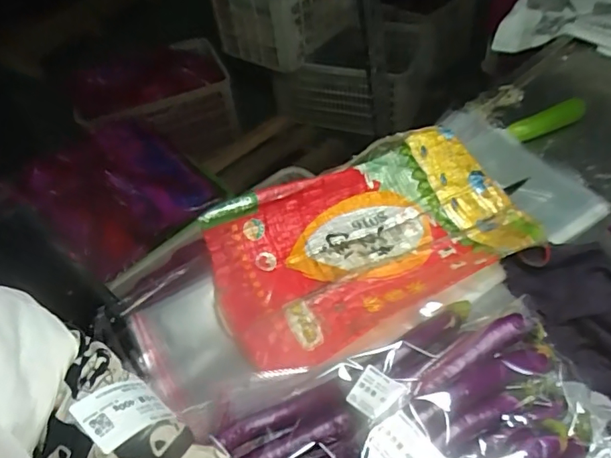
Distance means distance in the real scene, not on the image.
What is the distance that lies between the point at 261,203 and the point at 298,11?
137.6 centimetres

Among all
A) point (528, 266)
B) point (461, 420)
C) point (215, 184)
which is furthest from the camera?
point (215, 184)

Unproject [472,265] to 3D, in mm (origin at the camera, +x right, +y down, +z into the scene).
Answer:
(190, 42, 574)

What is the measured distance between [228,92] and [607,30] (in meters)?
1.239

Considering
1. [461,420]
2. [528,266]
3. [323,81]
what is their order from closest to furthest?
1. [461,420]
2. [528,266]
3. [323,81]

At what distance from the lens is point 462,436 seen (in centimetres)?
42.9

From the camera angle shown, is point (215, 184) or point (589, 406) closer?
point (589, 406)

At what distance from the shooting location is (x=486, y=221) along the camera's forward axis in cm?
62.9

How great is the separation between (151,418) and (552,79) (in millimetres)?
841

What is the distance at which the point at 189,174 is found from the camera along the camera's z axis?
50.35 inches

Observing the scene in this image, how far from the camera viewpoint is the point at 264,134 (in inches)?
73.54

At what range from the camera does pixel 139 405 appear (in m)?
0.326

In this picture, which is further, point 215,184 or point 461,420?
point 215,184

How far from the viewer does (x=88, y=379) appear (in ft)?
1.060

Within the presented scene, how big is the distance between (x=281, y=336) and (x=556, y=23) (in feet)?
2.732

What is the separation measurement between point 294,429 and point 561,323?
309mm

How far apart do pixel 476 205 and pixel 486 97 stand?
26.6 cm

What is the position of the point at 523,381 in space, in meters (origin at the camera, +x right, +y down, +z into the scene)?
(0.187, 0.130, 0.432)

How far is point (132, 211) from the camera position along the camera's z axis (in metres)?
1.268

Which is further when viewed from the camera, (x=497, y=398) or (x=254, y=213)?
(x=254, y=213)

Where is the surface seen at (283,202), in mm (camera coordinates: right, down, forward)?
(-27, -33, 623)

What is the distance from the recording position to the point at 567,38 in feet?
3.015

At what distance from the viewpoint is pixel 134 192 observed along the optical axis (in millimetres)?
1303
